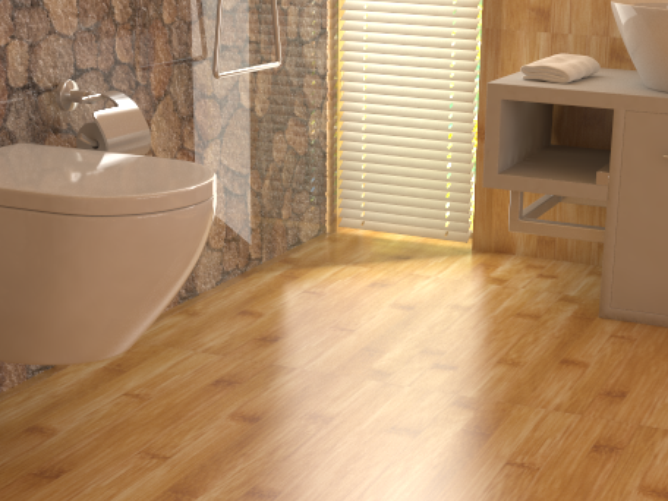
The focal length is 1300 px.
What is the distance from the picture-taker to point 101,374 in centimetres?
285

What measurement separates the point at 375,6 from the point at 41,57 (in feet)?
4.66

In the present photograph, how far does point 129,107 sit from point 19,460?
0.78 metres

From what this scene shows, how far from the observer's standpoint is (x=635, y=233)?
10.4ft

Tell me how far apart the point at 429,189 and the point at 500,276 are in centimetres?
44

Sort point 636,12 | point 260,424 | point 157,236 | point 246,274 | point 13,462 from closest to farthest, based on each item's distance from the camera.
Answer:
point 157,236, point 13,462, point 260,424, point 636,12, point 246,274

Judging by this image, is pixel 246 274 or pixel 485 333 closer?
pixel 485 333

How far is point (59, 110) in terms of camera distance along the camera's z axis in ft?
9.06

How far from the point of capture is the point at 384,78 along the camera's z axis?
392 cm

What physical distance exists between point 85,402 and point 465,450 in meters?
0.79

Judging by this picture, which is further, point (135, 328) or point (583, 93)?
point (583, 93)

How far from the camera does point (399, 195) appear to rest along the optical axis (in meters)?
3.96

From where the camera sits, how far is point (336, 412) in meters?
2.64

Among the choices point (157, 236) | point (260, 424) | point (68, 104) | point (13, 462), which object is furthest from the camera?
point (68, 104)

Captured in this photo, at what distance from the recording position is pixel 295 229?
383 cm

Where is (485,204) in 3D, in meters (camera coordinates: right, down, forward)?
(0.45, -0.14, 3.86)

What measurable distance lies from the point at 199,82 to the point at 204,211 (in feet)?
3.26

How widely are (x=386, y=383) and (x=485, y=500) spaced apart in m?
0.60

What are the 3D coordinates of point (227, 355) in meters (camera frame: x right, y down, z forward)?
(-0.24, 0.24, 2.97)

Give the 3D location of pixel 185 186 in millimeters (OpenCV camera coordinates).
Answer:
(-254, -108, 2280)

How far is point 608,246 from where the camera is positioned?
321 centimetres

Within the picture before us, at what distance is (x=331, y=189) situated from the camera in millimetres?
4027

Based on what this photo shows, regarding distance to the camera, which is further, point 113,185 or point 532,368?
point 532,368
